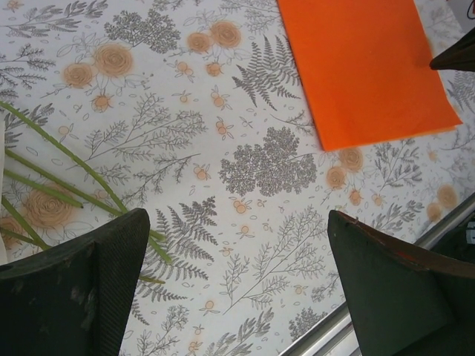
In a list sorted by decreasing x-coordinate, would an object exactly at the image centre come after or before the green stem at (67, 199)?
Before
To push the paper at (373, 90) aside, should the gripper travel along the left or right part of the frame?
Right
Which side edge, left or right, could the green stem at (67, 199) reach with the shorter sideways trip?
Left
